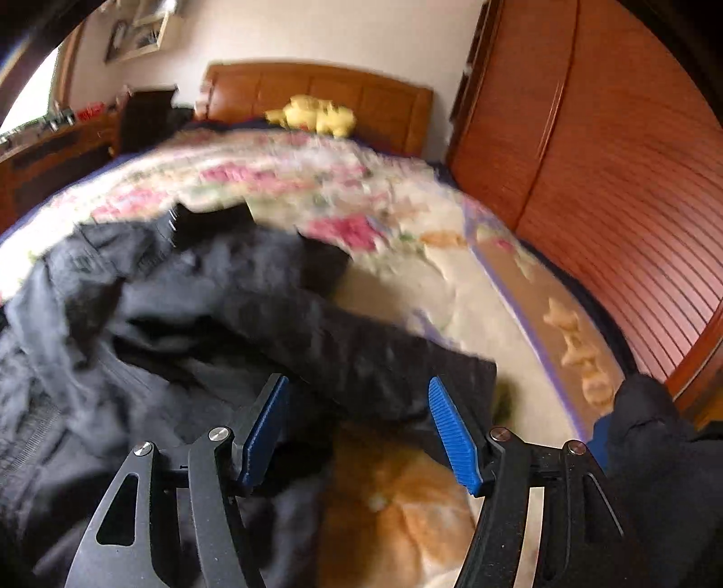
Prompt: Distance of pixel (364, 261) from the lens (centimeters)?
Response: around 38.4cm

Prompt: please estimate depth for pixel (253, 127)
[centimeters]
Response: around 120.7cm

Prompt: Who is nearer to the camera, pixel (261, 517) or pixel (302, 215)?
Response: pixel (261, 517)

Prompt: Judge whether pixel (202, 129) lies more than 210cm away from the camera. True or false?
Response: false

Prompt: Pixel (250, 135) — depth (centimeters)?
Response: around 114.1cm

